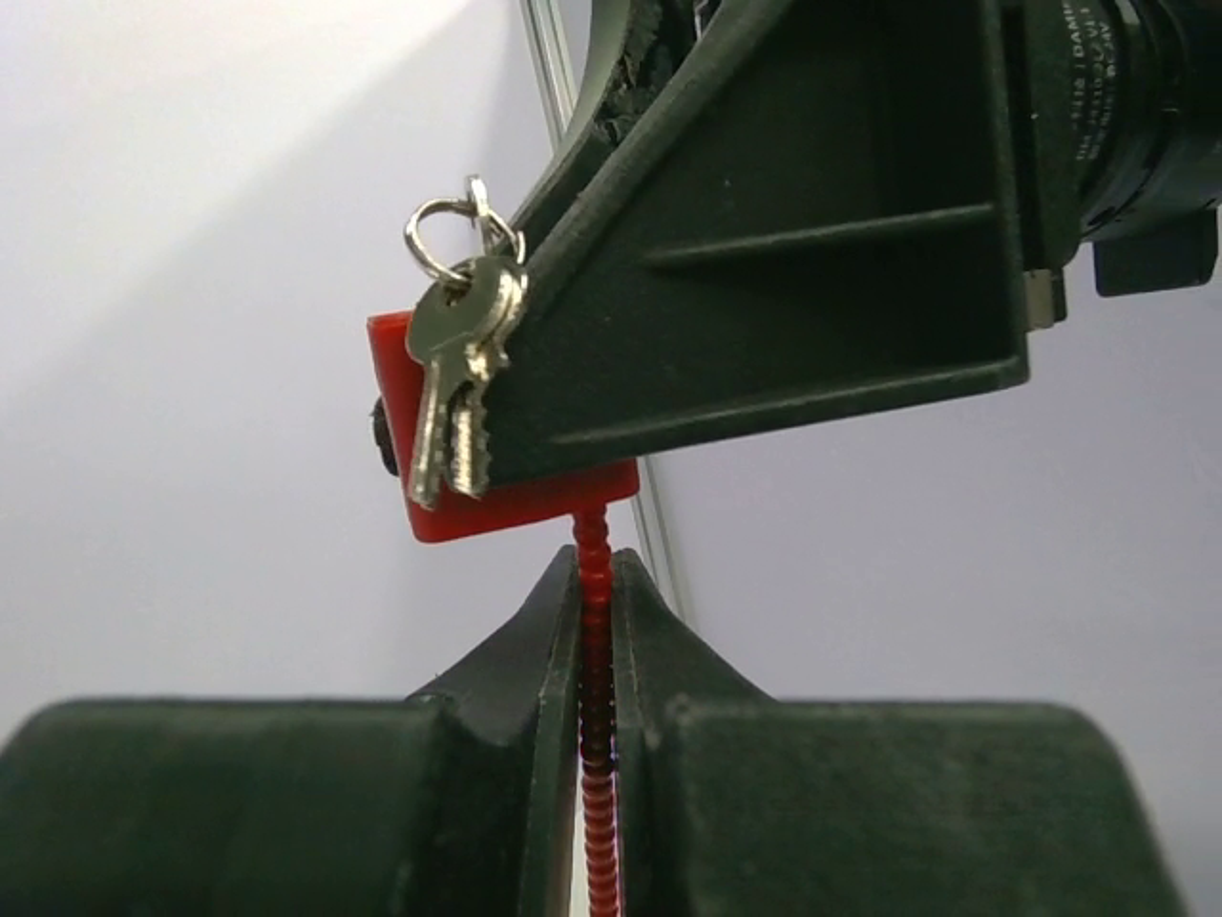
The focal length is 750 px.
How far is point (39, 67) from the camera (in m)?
0.552
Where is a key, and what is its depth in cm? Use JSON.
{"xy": [451, 329], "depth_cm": 9.1}
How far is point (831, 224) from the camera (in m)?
0.101
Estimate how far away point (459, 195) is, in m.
0.754
